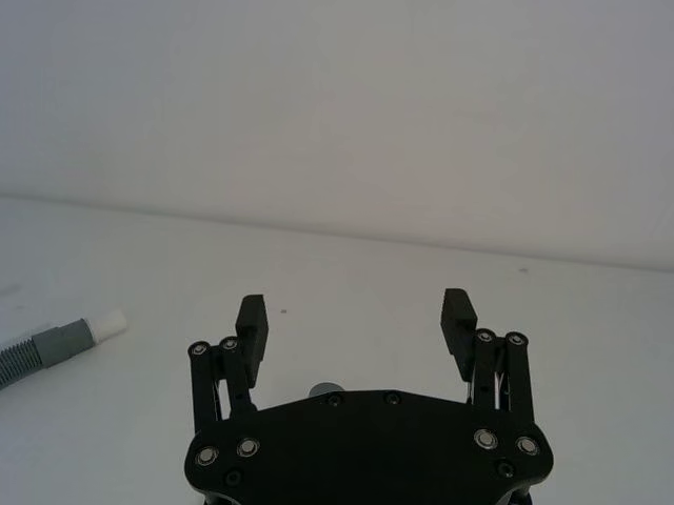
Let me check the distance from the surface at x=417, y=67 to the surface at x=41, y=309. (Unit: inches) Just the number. 15.9
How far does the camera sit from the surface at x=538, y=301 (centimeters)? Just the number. 38.7
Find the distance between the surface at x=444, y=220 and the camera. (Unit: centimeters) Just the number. 45.8
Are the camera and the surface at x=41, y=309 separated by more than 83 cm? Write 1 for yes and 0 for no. 0
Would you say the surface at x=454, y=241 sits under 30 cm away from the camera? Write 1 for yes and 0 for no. 0
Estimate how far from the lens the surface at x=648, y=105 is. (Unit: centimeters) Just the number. 36.5
